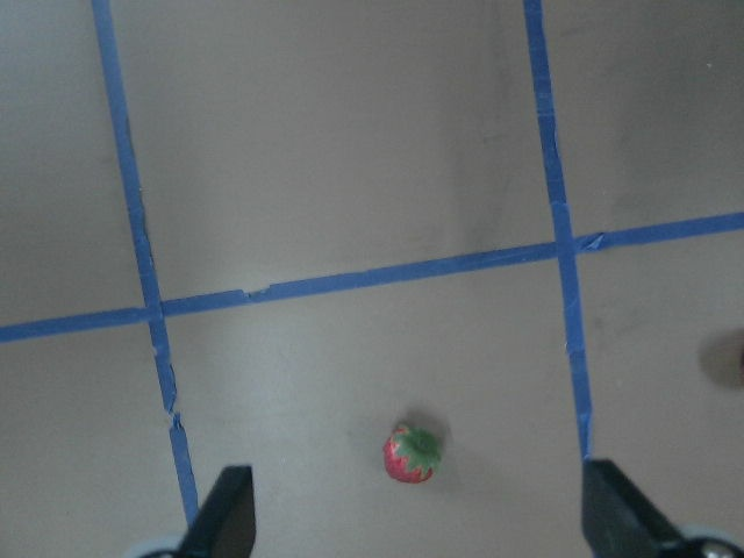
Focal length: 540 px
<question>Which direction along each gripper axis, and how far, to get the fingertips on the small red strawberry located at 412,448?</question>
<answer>Right by 0.8 cm, down by 5.2 cm, forward by 14.1 cm.</answer>
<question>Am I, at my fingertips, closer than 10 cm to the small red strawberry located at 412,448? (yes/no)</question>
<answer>No.</answer>
